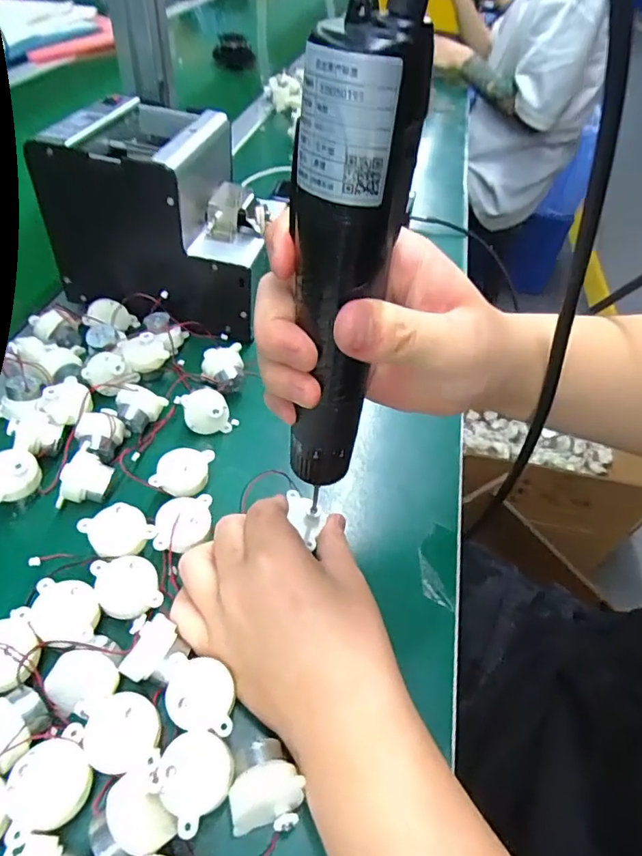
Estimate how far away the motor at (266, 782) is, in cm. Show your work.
Endpoints: (275, 739), (275, 831)
Actual size ≈ 4.3 cm
Size in pixels = 831 - 739 = 92 px
Focal length ≈ 520 px
Depth = focal length × actual size / size in pixels = 520 × 4.3 / 92 = 24.3 cm
